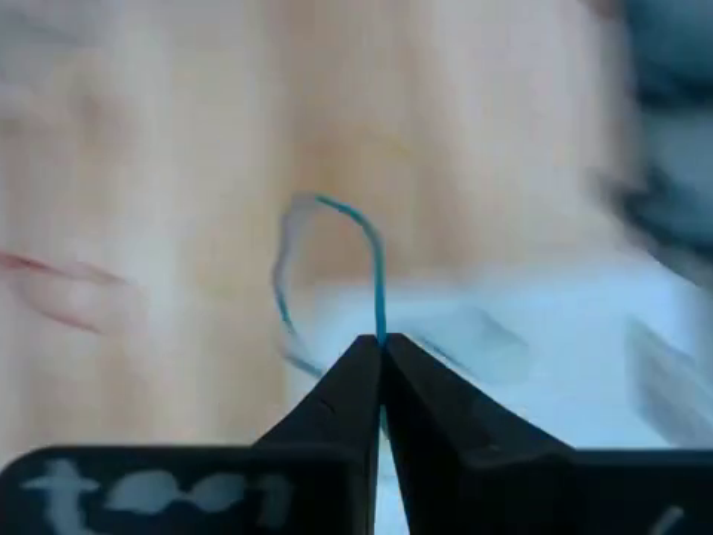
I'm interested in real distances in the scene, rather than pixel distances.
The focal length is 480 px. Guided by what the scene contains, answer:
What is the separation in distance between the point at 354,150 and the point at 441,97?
0.069 m

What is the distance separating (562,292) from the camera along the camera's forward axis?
324 mm

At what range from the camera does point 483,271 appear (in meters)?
0.313

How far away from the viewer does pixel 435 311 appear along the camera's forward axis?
303 millimetres

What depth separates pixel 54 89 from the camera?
0.859 ft

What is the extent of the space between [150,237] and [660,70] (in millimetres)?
365

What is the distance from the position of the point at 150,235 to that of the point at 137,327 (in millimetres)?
53

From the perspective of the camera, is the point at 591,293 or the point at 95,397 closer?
the point at 95,397

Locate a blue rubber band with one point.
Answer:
[337,244]

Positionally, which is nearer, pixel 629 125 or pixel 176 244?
pixel 176 244

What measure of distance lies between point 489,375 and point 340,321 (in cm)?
10.3

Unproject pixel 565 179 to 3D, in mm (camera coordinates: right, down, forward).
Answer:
(141, -60, 329)

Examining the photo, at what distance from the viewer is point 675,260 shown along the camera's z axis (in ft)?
1.129

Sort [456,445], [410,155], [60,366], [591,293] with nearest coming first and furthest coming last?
1. [456,445]
2. [60,366]
3. [410,155]
4. [591,293]

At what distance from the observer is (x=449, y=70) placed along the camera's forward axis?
31.3 cm

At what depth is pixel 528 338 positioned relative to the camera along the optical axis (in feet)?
1.037

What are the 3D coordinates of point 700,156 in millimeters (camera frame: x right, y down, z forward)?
(248, -80, 353)

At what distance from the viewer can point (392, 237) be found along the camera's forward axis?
301mm
